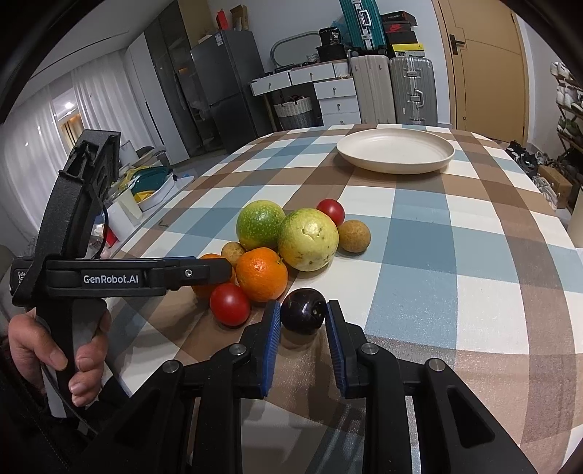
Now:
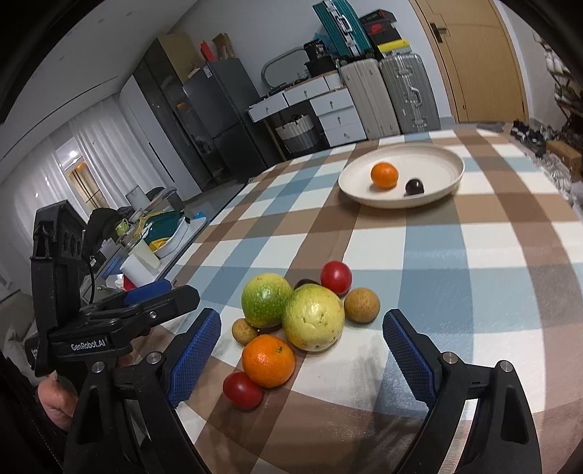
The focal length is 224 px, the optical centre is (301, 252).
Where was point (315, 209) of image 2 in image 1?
[310, 167]
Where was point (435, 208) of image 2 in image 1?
[423, 179]
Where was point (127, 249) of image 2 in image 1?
[110, 200]
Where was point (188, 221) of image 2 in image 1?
[175, 179]
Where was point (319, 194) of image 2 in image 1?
[314, 157]
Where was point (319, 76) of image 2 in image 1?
[328, 62]
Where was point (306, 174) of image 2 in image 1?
[304, 142]
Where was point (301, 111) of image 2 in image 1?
[303, 92]
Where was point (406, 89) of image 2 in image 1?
[410, 89]
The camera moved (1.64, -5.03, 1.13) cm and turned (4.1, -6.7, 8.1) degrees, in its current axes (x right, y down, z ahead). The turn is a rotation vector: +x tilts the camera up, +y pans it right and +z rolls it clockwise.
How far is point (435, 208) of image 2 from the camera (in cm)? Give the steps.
Same point in image 1: (423, 179)
Lens distortion: too large to triangulate
Estimated depth ≈ 23.0 cm
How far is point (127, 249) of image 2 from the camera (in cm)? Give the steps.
Same point in image 1: (110, 200)
Lens distortion: too large to triangulate
Estimated depth ≈ 83.8 cm
